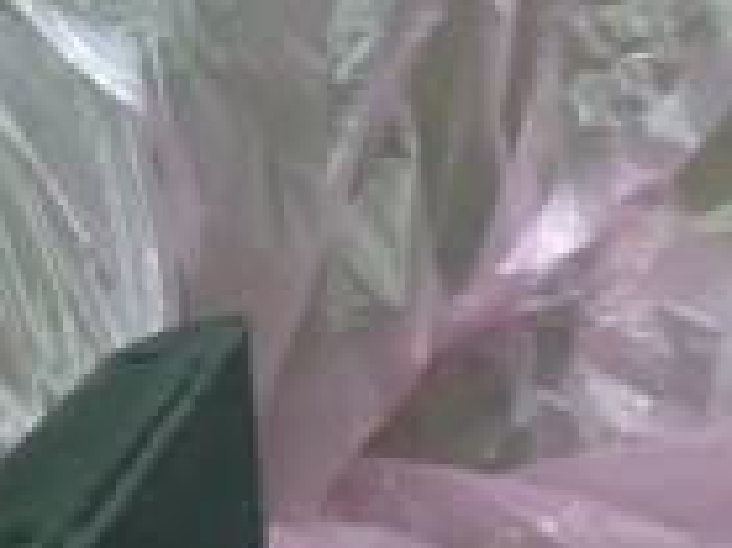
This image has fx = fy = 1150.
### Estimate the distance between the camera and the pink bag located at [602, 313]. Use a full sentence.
The distance between the lens and the pink bag located at [602, 313] is 0.235 metres.

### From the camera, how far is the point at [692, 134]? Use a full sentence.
The range from the camera to the point at [692, 134] is 0.224 metres.

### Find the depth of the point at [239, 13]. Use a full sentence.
The image puts the point at [239, 13] at a depth of 0.184 metres.

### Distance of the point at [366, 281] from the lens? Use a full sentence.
The z-distance from the camera to the point at [366, 281] is 0.219 metres.

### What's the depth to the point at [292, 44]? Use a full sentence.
From where the picture was taken, the point at [292, 44] is about 0.191 metres away.

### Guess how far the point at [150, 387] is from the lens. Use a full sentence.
From the lens, the point at [150, 387] is about 0.088 metres away.

